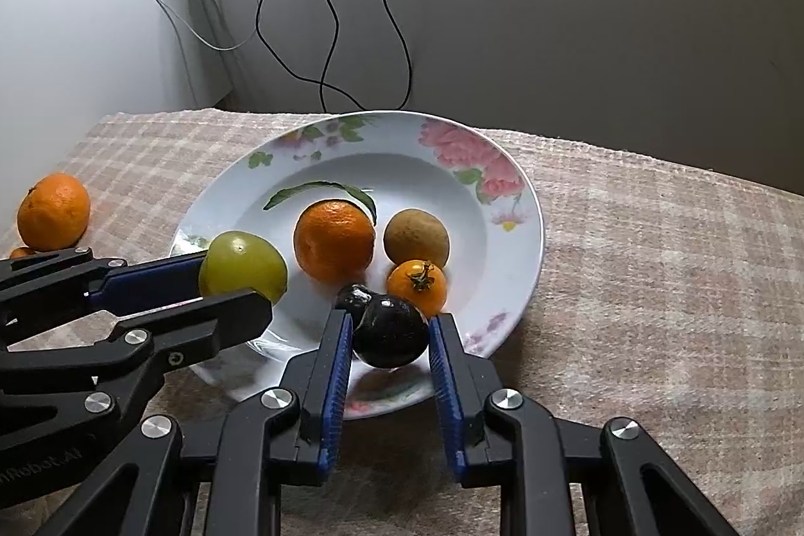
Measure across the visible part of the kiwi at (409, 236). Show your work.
Real size ≈ 2.8 cm
Opposite edges: (383, 234), (449, 240)
Size in pixels = √((449 − 383)² + (240 − 234)²) = 66 px
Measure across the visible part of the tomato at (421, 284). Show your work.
Real size ≈ 2.3 cm
Opposite edges: (394, 268), (446, 300)
Size in pixels = √((446 − 394)² + (300 − 268)²) = 61 px
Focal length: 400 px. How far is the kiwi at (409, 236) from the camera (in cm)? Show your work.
Depth = focal length × real size ÷ size in pixels = 400 × 2.8 ÷ 66 = 17.0 cm
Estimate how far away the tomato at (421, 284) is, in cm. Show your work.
Depth = focal length × real size ÷ size in pixels = 400 × 2.3 ÷ 61 = 15.1 cm
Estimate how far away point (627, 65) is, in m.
0.408
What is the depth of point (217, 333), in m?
0.110
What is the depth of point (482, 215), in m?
0.177
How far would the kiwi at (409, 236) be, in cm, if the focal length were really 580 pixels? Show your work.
Depth = focal length × real size ÷ size in pixels = 580 × 2.8 ÷ 66 = 24.6 cm
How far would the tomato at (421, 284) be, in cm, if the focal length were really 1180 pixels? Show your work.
Depth = focal length × real size ÷ size in pixels = 1180 × 2.3 ÷ 61 = 44.5 cm
